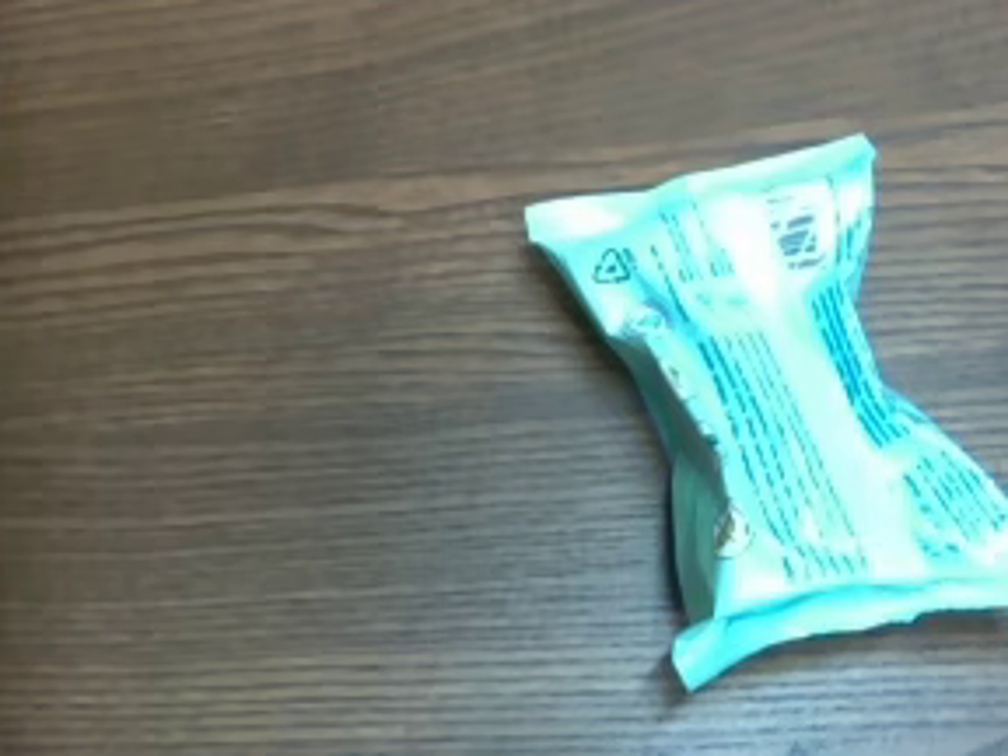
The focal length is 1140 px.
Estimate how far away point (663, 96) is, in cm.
32.5
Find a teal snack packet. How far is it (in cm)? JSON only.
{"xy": [848, 530], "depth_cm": 23.5}
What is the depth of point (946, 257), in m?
0.293
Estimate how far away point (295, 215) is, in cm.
32.8
